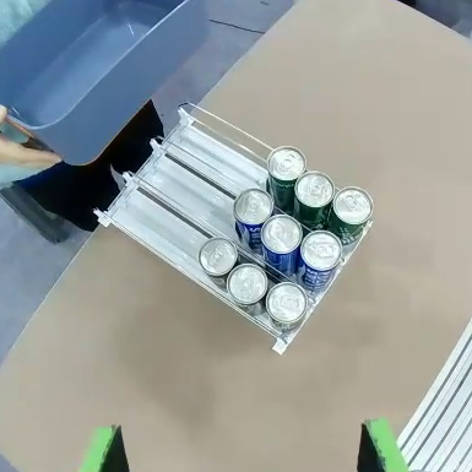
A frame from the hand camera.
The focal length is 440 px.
Would pulling the green can located at column 352, row 207 to the left bring it closer to the centre of the photo?
Answer: yes
A tool is carried from the blue beverage can located at column 281, row 236 straight over to the green can located at column 352, row 207. Does it head left or right in the picture?
Answer: right
